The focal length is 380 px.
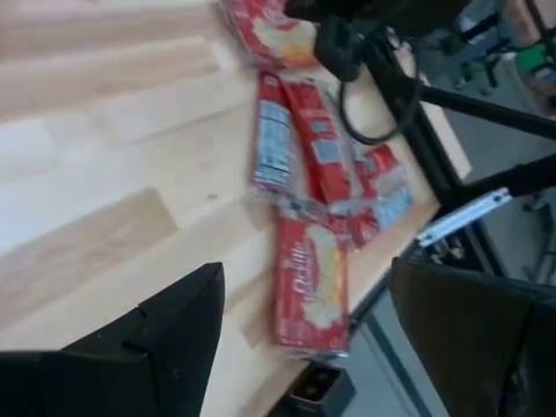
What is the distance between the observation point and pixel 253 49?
1.545ft

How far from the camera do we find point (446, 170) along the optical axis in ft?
2.28

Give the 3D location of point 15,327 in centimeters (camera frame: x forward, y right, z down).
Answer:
(25.5, -18.3, 8.3)

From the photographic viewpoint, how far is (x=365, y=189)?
538 millimetres

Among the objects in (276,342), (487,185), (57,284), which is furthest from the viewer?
(487,185)

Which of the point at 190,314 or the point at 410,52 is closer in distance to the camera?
the point at 190,314

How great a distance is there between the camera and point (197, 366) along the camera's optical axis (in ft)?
0.27

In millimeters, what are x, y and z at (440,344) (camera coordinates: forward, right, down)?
(79, 34, 29)

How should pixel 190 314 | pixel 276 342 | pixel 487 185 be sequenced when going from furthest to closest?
pixel 487 185
pixel 276 342
pixel 190 314

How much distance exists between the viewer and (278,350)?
38.5 cm

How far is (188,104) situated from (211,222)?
0.13 metres

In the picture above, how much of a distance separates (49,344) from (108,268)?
0.07m

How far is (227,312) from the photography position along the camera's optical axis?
1.219 ft

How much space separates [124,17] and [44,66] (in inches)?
4.45

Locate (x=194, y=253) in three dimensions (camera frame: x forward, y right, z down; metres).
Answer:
(0.364, -0.082, 0.044)

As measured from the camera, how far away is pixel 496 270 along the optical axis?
0.71 meters

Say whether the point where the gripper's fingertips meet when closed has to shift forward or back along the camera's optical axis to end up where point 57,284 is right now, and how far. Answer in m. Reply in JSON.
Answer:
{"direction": "forward", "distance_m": 0.170}

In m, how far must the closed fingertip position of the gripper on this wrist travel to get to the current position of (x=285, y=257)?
0.31

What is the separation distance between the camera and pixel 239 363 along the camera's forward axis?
0.37m

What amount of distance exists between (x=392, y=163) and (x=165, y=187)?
38.7 cm

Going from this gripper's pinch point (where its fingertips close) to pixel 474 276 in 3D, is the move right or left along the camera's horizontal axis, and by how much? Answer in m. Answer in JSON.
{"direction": "right", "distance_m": 0.035}

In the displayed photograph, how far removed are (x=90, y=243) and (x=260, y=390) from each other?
0.22 metres

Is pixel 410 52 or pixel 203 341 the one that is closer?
pixel 203 341

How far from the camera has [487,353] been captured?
64 millimetres

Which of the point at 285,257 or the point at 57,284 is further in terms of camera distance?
the point at 285,257

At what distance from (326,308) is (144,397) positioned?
0.39 metres

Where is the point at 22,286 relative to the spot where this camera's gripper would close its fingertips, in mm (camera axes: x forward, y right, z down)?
(155, -192, 36)
